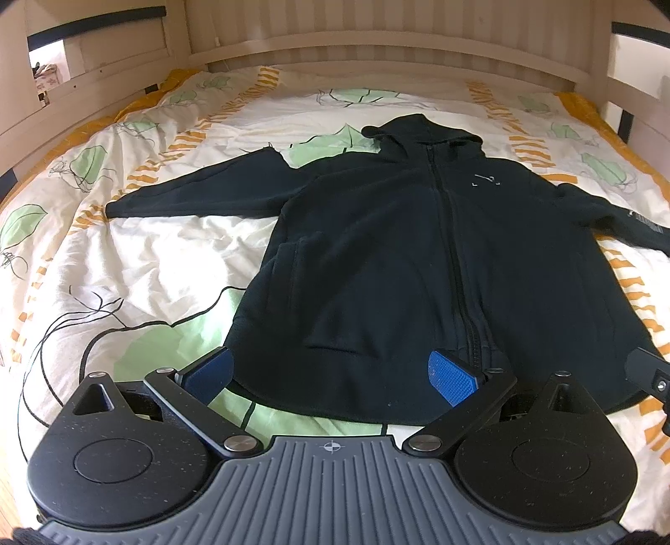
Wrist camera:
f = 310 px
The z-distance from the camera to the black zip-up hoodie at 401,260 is 32.0 centimeters.
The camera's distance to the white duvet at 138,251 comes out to 36.6 centimeters.
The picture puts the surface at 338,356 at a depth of 23.4 centimeters.
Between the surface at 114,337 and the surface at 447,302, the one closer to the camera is the surface at 114,337.
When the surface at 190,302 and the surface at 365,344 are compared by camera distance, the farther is the surface at 190,302.
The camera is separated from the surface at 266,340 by 23.1 centimeters.
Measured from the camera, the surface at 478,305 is 25.9 centimeters away.
